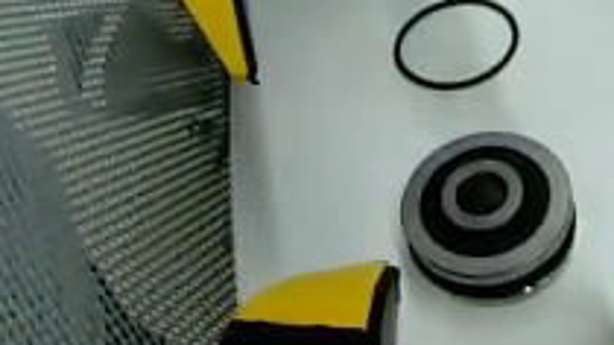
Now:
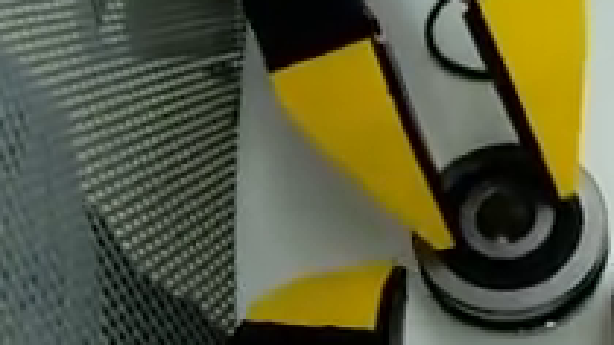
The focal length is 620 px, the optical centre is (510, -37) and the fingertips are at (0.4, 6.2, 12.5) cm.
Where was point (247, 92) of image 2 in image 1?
[234, 121]
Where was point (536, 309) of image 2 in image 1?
[512, 272]
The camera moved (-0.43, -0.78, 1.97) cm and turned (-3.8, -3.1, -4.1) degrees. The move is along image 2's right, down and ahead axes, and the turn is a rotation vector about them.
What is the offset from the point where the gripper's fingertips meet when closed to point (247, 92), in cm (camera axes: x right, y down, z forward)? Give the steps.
In image 1: (234, 121)
Lens distortion: too large to triangulate
Depth ≈ 18.2 cm
Right of the camera ≈ -8.4 cm
Down from the camera ≈ 4.1 cm
Offset = (right, down, depth) − fingertips = (-8.4, 4.1, 18.2) − (0.4, 6.2, 12.5) = (-8.8, -2.1, 5.7) cm
Between the fingers? no
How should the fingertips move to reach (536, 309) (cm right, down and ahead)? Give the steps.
In image 1: (512, 272)
Lens distortion: too large to triangulate
Depth ≈ 10.9 cm
Right of the camera ≈ 0.5 cm
Down from the camera ≈ 6.8 cm
Offset = (right, down, depth) − fingertips = (0.5, 6.8, 10.9) − (0.4, 6.2, 12.5) = (0.1, 0.6, -1.6) cm
Between the fingers? yes
